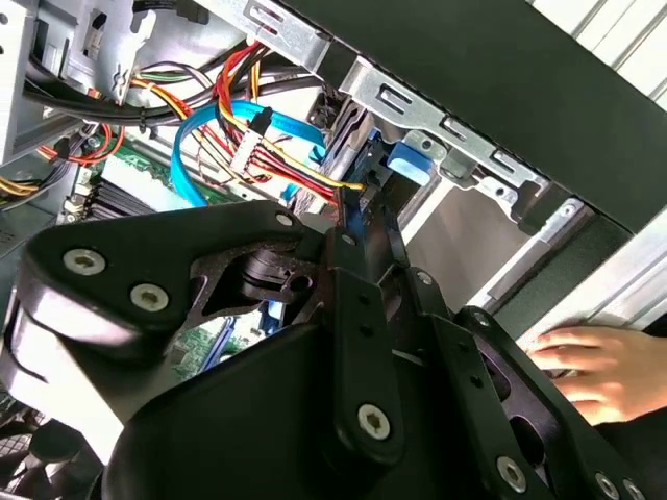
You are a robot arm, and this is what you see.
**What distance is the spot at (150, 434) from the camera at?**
55 millimeters

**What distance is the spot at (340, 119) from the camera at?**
241 millimeters

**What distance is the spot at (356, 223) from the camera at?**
134 millimeters

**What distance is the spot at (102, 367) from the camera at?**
67 millimeters

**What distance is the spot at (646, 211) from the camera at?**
147 millimeters

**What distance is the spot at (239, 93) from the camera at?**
229 millimeters

